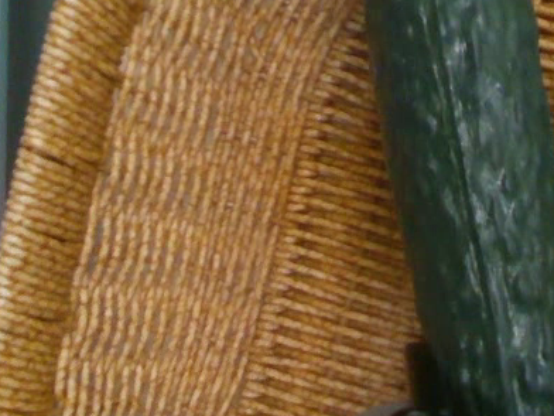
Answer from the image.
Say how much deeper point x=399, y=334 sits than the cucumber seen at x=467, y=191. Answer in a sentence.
Along the optical axis, point x=399, y=334 lies beyond the cucumber seen at x=467, y=191 by 9.6 centimetres.
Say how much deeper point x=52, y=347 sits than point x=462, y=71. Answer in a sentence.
Along the optical axis, point x=52, y=347 lies beyond point x=462, y=71 by 8.1 centimetres.
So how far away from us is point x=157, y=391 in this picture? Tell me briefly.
The picture puts point x=157, y=391 at a depth of 25.1 centimetres.
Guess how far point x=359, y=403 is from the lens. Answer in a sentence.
Relative to the camera, point x=359, y=403 sits at a depth of 24.8 centimetres.
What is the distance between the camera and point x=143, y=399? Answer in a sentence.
Seen from the camera, point x=143, y=399 lies at a depth of 24.9 centimetres.
